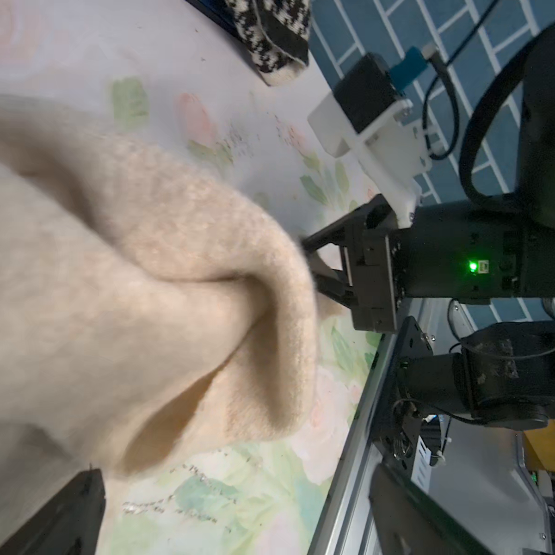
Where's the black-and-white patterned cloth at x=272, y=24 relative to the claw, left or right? right
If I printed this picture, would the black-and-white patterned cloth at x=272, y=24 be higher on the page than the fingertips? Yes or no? yes
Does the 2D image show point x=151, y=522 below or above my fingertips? below
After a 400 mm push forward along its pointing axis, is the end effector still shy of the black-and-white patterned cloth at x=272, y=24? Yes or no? no
